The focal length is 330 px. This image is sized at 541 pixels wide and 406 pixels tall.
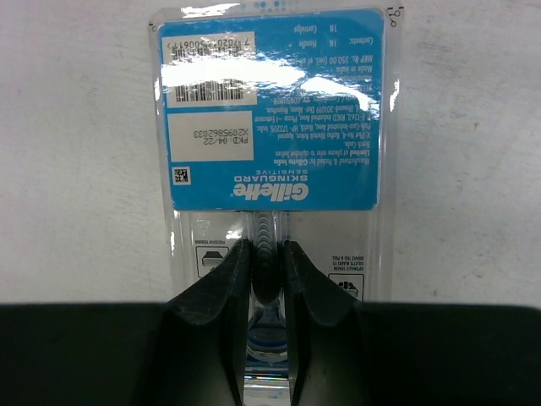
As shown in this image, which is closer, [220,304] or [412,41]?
[220,304]

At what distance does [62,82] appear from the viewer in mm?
154

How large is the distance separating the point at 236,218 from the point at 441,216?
91 millimetres

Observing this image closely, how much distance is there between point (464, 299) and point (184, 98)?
14.7 cm

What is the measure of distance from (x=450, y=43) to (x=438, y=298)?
4.30 inches

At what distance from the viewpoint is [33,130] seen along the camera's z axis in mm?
160

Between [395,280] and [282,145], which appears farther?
[395,280]

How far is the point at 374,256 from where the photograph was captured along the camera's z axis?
15.1 centimetres

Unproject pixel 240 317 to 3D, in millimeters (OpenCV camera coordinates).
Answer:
(-7, 30, 88)

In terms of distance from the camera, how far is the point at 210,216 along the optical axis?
0.505ft

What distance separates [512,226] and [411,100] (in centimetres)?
7.0

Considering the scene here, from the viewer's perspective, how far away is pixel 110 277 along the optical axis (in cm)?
17.0

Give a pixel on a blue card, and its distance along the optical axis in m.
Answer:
[270, 110], 0.115 m

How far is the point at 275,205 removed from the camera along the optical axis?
12.5cm

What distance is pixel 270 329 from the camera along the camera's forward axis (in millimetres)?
145

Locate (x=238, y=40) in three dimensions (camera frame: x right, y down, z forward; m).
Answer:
(-0.010, -0.053, 0.109)

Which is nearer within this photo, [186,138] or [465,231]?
[186,138]

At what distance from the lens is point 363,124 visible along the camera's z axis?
0.113 m
